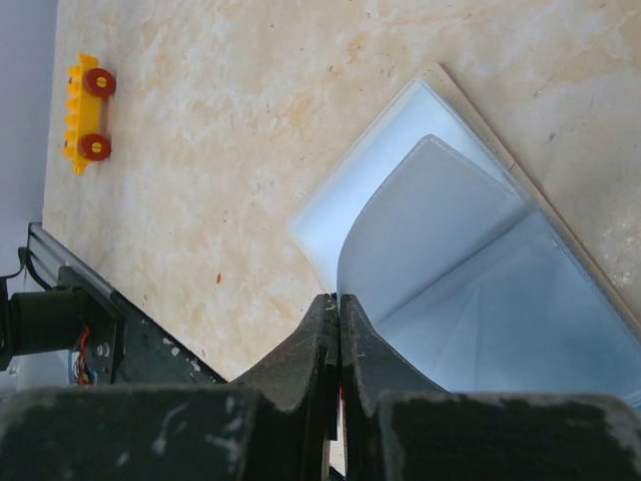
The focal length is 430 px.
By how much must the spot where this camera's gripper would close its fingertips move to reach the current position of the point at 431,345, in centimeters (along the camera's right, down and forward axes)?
(3.9, 2.1, 2.6)

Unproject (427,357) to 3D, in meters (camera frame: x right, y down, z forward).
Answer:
(0.044, 0.048, 0.176)

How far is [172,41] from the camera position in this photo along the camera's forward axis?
14.12 inches

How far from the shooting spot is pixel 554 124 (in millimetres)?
144

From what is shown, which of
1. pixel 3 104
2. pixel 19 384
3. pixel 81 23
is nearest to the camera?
pixel 81 23

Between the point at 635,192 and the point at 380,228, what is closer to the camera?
the point at 635,192

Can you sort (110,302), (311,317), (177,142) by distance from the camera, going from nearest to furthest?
(311,317), (177,142), (110,302)

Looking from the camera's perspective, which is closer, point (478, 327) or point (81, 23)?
point (478, 327)

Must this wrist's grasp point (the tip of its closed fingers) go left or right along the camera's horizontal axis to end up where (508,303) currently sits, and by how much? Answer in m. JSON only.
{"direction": "right", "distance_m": 0.063}

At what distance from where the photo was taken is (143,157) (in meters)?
0.40

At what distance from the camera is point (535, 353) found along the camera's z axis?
0.15 m

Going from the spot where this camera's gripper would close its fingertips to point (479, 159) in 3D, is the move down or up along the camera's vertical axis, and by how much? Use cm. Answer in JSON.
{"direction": "up", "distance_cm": 5.2}

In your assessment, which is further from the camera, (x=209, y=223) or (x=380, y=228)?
(x=209, y=223)

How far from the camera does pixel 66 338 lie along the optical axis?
0.45 meters

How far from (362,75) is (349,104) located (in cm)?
1.5

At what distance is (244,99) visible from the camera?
281 mm

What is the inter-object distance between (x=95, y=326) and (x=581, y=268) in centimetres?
44.3

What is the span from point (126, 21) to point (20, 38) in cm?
31.5

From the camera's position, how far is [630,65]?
127mm

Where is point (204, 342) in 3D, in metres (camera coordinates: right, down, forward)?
(-0.081, 0.072, 0.312)

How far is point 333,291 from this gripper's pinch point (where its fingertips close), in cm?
7.3

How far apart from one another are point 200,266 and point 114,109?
0.763 ft

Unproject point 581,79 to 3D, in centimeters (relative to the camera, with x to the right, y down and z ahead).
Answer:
(8.7, -5.4, 13.8)

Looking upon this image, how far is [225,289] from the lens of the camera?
0.29 m

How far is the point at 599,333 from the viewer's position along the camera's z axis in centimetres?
13.3

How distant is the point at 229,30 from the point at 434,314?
23.7cm

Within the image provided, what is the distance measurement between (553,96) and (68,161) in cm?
58.0
